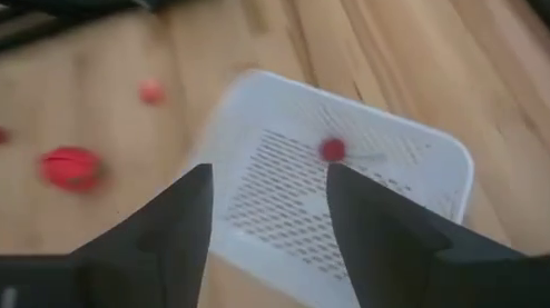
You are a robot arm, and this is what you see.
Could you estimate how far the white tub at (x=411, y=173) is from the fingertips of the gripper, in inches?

10.5 inches

